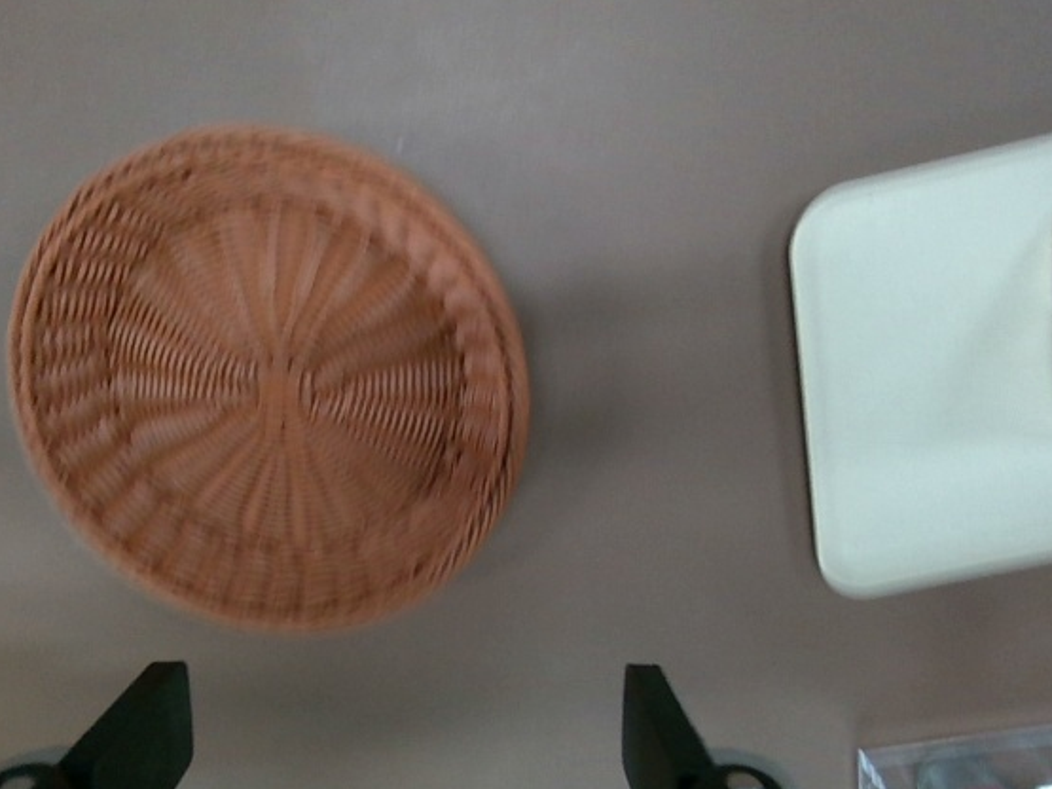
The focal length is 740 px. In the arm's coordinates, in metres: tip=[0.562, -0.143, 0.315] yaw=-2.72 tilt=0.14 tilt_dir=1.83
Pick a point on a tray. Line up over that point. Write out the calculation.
Tray: at (927, 393)
Going straight down, the gripper lands at: (455, 380)
Error right in the picture ≈ 0.296 m
Error up in the picture ≈ -0.013 m
Picture right, in the arm's axes = (cos(yaw), sin(yaw)) = (cos(-2.72), sin(-2.72)) = (-0.912, -0.409)
Picture up, in the arm's axes = (-sin(yaw), cos(yaw)) = (0.409, -0.912)
Move = error right × picture right + error up × picture up = 0.296 × (-0.912, -0.409) + (-0.013) × (0.409, -0.912) = (-0.275, -0.109) m
Goal = tip + move = (0.562, -0.143) + (-0.275, -0.109) = (0.287, -0.252) m
Length of the move = √((-0.275)² + (-0.109)²) = 0.296 m
Lined up before the move (within 0.02 m)? 0.296 ≥ 0.02, so no
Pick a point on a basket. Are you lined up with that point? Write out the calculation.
Basket: at (268, 376)
Going straight down, the gripper lands at: (455, 380)
Error right in the picture ≈ -0.114 m
Error up in the picture ≈ 0.002 m
Picture right, in the arm's axes = (cos(yaw), sin(yaw)) = (cos(-2.72), sin(-2.72)) = (-0.912, -0.409)
Picture up, in the arm's axes = (-sin(yaw), cos(yaw)) = (0.409, -0.912)
Move = error right × picture right + error up × picture up = -0.114 × (-0.912, -0.409) + 0.002 × (0.409, -0.912) = (0.105, 0.045) m
Goal = tip + move = (0.562, -0.143) + (0.105, 0.045) = (0.667, -0.098) m
Length of the move = √(0.105² + 0.045²) = 0.114 m
Lined up (within 0.02 m)? 0.114 ≥ 0.02, so no
